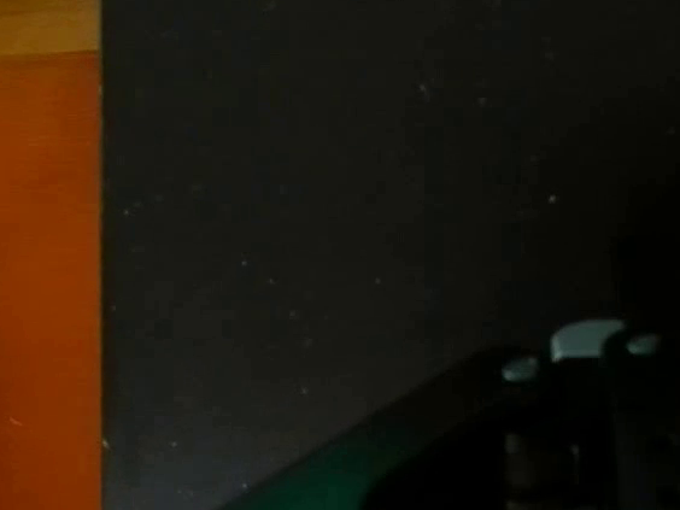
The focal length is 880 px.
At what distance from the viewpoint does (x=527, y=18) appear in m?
0.169

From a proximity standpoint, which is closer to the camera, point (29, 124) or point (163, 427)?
point (163, 427)

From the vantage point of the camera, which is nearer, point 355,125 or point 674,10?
point 674,10

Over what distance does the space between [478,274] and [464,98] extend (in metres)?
0.036

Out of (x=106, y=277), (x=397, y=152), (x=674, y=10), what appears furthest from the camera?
(x=106, y=277)

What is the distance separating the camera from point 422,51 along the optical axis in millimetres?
176

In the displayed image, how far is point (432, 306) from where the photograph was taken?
0.597ft

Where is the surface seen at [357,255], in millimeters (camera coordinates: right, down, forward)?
(4, 0, 185)

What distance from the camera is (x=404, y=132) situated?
0.587 ft

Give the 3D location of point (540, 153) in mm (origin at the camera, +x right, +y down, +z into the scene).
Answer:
(40, -20, 171)

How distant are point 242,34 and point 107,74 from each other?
0.031 metres

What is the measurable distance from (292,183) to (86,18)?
1.168 meters

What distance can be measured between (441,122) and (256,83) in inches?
1.57

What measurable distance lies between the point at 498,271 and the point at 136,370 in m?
0.082

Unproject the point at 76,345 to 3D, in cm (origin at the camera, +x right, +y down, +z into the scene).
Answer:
(-19.5, 6.7, 72.0)

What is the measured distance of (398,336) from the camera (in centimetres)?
18.5

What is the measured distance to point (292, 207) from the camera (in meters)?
0.188

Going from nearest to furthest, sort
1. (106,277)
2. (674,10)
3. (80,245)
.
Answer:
(674,10) → (106,277) → (80,245)

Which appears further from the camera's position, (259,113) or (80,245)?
(80,245)

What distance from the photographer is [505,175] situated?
0.174 meters

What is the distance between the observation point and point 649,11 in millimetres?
161

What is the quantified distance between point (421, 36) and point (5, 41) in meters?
1.252

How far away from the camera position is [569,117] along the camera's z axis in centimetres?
16.9
